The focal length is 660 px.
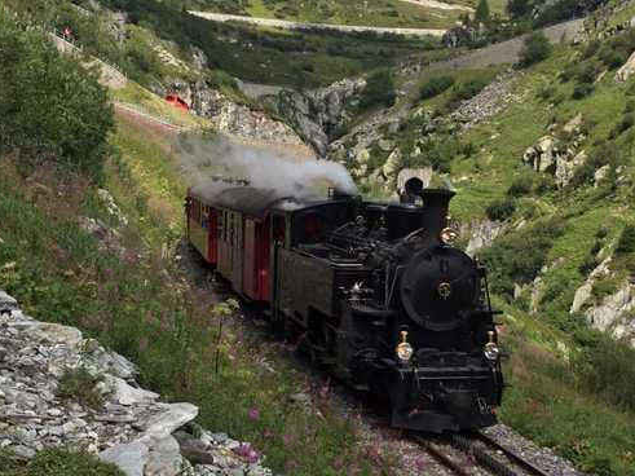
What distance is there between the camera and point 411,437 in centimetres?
997

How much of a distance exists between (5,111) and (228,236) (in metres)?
6.07

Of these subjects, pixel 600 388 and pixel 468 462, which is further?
pixel 600 388

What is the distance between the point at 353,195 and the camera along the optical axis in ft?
44.2

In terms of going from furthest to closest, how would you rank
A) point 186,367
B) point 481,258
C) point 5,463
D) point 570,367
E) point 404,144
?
1. point 404,144
2. point 481,258
3. point 570,367
4. point 186,367
5. point 5,463

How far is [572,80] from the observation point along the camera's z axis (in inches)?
2385

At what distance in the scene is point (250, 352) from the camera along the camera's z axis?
34.3 feet

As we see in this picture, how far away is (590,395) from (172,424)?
11078mm

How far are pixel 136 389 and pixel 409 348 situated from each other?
4630mm

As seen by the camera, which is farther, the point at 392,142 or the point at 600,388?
the point at 392,142

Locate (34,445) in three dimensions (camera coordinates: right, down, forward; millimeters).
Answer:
(-2082, 1525, 4856)

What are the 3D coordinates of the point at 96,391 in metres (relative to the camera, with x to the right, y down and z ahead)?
(-1.95, 1.35, 5.82)

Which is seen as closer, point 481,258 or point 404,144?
point 481,258

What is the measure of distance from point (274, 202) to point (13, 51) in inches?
324

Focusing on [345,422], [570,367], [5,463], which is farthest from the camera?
[570,367]

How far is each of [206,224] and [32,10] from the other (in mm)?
37774

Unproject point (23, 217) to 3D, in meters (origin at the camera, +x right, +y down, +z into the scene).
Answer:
(-3.92, -0.27, 8.78)

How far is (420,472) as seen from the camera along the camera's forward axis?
8.71 metres

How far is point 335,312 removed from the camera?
1075cm

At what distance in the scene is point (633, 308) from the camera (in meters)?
29.9

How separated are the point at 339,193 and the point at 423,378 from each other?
4970 millimetres

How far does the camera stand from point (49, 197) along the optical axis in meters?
10.9

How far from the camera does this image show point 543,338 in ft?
77.1
